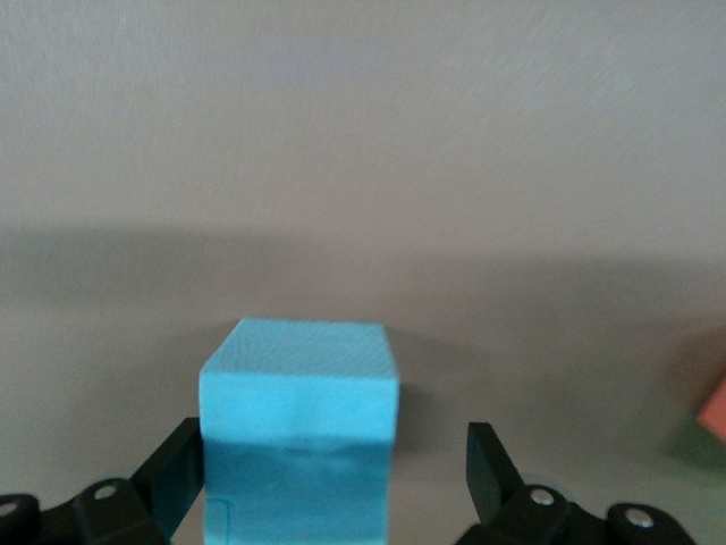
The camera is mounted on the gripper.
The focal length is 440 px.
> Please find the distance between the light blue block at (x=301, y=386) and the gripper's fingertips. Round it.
5cm
